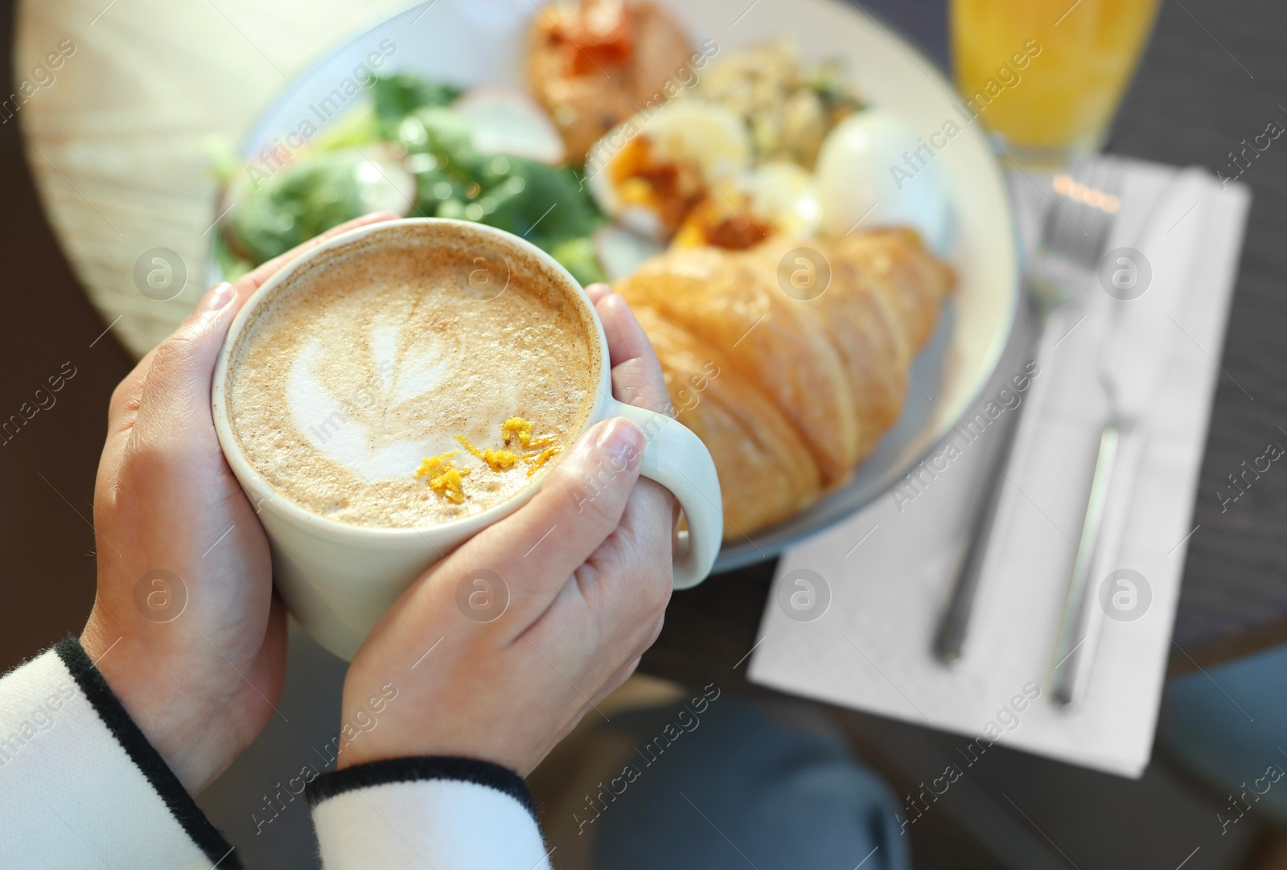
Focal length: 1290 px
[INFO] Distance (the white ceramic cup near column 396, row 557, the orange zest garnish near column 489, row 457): 2.8 cm.
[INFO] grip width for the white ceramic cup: 8.8 cm.
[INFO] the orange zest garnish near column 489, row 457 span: 2.9 cm.
